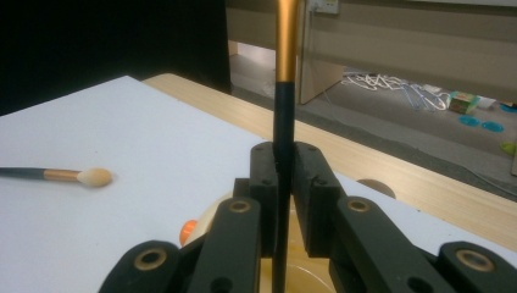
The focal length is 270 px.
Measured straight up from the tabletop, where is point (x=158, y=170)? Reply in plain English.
Its height is 0 cm.

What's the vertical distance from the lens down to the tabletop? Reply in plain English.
The camera is at 21 cm.

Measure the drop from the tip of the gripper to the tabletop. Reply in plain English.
I'd estimate 14 cm.

